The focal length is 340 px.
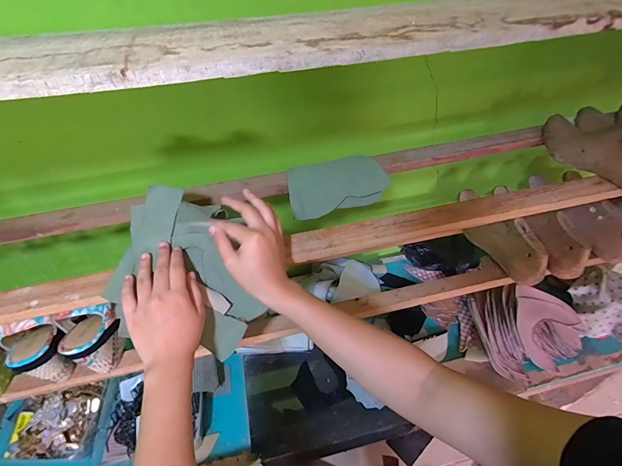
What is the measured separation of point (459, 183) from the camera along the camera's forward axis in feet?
3.085

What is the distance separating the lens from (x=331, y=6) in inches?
24.07

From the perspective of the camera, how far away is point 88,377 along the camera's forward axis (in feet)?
1.838

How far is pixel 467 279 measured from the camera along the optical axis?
2.167ft

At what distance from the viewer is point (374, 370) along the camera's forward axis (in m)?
0.377

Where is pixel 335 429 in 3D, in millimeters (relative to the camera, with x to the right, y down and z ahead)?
(52, 416, 720)

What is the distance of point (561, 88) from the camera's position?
79.2 centimetres

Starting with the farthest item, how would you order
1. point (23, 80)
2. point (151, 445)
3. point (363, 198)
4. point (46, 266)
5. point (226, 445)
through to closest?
1. point (46, 266)
2. point (226, 445)
3. point (363, 198)
4. point (151, 445)
5. point (23, 80)

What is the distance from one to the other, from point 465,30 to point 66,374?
73.7 centimetres

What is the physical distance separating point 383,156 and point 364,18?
0.887 feet

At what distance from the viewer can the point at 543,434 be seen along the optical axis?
268mm

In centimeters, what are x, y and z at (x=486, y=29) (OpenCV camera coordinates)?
(17.9, -20.8, 34.7)

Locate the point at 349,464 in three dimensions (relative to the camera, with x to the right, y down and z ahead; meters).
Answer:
(0.134, 0.818, 1.204)

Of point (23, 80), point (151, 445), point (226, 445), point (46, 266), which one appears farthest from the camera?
point (46, 266)

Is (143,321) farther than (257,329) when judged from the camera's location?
No

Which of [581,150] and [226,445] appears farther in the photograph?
[226,445]

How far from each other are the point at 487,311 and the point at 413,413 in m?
0.582

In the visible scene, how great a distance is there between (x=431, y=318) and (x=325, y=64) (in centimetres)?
74.6

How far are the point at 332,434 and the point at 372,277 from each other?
15.67 inches

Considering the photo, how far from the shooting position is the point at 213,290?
0.450 m

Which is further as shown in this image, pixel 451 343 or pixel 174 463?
pixel 451 343

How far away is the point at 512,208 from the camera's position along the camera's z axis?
0.525m

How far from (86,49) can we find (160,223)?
20.6 centimetres
